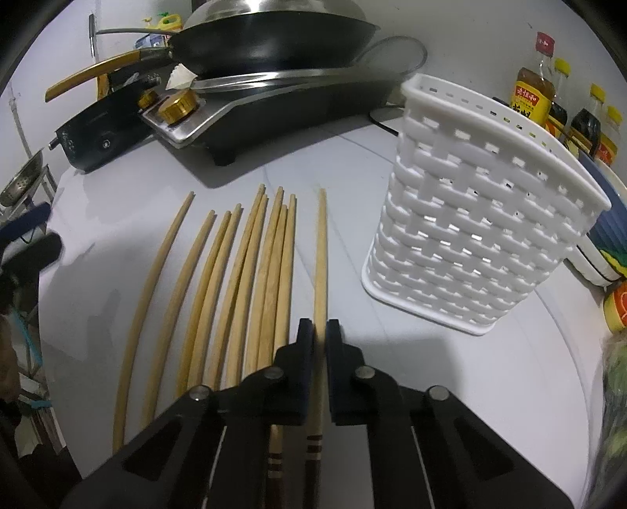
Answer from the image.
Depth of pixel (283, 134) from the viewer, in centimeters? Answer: 27.6 centimeters
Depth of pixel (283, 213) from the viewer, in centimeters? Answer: 18.7 centimeters
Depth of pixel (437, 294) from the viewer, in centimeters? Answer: 11.6 centimeters
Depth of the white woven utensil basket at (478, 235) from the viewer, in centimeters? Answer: 8.0 centimeters
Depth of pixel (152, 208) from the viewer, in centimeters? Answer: 19.9 centimeters
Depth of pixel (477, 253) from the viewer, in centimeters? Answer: 8.6 centimeters
